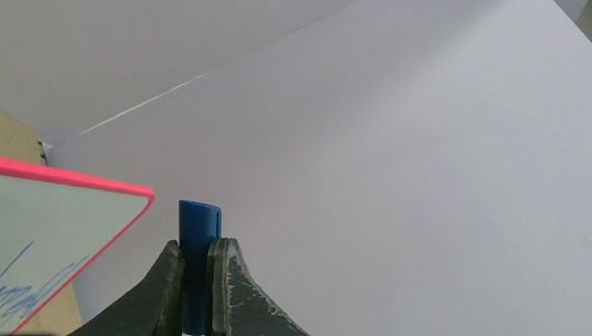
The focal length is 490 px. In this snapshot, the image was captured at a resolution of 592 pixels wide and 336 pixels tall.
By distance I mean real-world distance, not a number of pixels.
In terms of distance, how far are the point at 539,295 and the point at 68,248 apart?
662 mm

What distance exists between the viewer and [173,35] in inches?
30.97

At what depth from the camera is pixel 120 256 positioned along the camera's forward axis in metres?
0.83

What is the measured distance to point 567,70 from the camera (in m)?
0.83

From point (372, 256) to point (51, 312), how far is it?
491 millimetres

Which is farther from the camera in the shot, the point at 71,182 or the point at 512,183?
the point at 512,183

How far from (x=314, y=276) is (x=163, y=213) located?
0.941ft

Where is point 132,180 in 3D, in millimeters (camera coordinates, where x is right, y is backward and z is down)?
(-304, -872, 23)

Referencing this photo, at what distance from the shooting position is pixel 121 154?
2.927 ft

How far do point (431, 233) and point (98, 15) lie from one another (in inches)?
23.51

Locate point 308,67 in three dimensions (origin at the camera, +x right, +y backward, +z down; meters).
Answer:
(0.021, -0.894, -0.183)

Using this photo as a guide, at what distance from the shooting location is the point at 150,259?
819mm

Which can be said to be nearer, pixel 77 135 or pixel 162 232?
pixel 162 232

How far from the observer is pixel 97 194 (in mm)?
263

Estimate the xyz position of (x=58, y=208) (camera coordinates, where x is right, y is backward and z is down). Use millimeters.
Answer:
(-124, -239, 21)

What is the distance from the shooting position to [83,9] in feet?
2.15

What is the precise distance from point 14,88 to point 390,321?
0.69 meters

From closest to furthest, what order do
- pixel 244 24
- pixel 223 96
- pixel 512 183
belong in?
1. pixel 512 183
2. pixel 244 24
3. pixel 223 96

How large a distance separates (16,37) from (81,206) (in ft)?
1.69

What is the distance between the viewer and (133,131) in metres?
0.90

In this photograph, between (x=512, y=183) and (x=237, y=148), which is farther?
(x=237, y=148)

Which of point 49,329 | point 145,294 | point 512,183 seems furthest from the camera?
point 512,183

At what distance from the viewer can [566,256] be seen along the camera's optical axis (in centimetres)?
74.1
